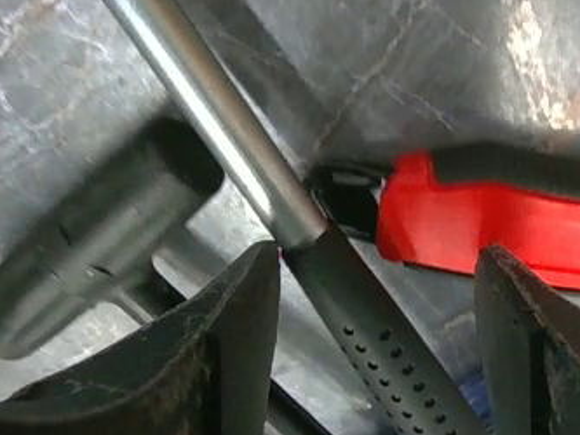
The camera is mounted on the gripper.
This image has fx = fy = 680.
Q1. Which of the spot at pixel <408, 58> and the spot at pixel <293, 411> is the camera farther from?
A1. the spot at pixel <293, 411>

Q2. From the camera, how far is the spot at pixel <93, 171>? Measure in centimeters.
A2. 17.4cm

Q3. Which of the spot at pixel <579, 28> and the spot at pixel <213, 246> is at the greater distance from the camera?
A3. the spot at pixel <213, 246>

Q4. What is the distance between the camera and the spot at pixel <429, 98>? Measure in centimeters.
A4. 15.3cm

Q5. Distance between the spot at pixel <429, 98> and the spot at pixel <579, 28> please
Measure in centimeters.
A5. 3.6cm

